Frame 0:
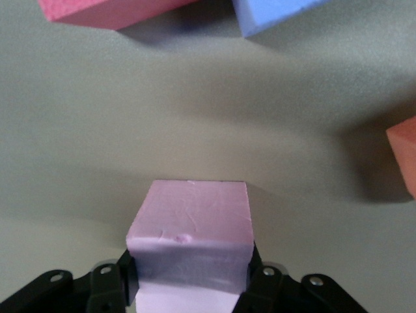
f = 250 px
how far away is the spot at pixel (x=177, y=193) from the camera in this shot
15.6 cm
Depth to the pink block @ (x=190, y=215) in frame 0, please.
13.6 cm
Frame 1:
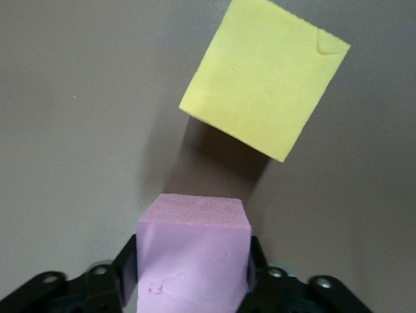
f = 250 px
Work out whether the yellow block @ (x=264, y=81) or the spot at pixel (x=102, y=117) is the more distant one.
the spot at pixel (x=102, y=117)
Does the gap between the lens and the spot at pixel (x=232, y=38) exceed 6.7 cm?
yes
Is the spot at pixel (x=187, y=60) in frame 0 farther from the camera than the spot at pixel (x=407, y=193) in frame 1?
no
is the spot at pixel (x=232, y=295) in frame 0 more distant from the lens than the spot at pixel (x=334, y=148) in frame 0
no
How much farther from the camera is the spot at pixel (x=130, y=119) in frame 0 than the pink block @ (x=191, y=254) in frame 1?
2.6 cm
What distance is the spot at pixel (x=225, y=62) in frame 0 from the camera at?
14.1 cm
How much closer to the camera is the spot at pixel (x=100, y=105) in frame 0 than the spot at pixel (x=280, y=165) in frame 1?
3.1 cm
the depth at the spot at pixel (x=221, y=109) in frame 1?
12.3 cm
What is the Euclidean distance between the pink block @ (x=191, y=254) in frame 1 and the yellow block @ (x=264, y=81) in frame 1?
9.4 cm
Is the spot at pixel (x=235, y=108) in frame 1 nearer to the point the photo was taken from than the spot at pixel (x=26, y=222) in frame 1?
yes
